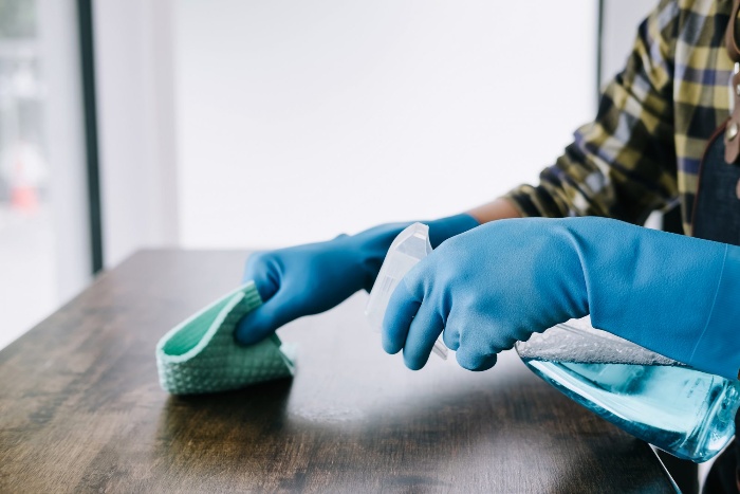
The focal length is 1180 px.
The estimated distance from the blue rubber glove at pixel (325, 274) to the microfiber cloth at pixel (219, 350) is 14.4 centimetres.
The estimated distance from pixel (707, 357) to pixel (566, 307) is 12.1 centimetres.
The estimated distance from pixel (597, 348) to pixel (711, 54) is 47.2 centimetres.
